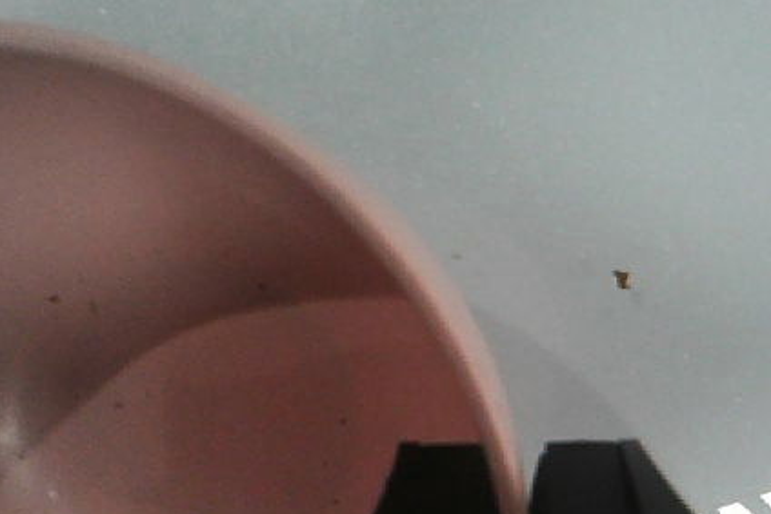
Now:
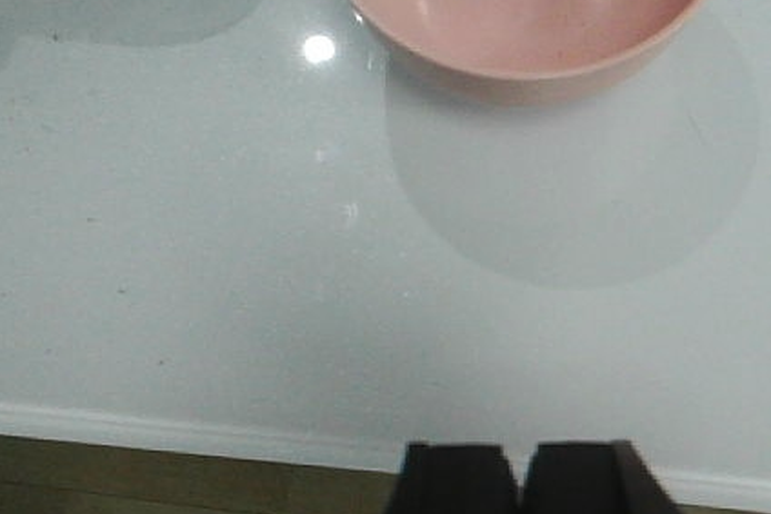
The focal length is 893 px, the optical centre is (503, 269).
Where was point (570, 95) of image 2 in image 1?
out of view
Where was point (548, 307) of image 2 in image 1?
out of view
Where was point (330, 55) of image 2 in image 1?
out of view
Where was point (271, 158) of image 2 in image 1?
out of view
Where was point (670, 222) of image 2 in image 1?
out of view
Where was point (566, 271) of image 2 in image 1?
out of view
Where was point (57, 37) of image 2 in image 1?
out of view
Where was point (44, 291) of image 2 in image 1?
out of view
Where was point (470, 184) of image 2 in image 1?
out of view
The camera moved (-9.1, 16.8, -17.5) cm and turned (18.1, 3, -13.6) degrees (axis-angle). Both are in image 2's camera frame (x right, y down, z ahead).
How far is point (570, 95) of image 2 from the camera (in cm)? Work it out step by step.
Match in image 1: out of view, so can't triangulate
Depth ≈ 29.1 cm
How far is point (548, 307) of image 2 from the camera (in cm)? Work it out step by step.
Match in image 1: out of view, so can't triangulate
Depth ≈ 30.7 cm
